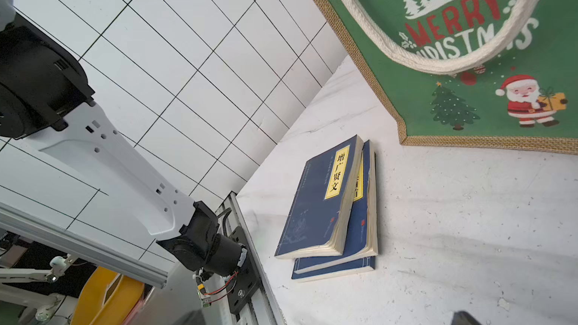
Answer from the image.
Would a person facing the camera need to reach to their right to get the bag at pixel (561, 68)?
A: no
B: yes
A
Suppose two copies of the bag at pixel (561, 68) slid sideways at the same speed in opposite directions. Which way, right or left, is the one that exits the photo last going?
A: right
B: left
B
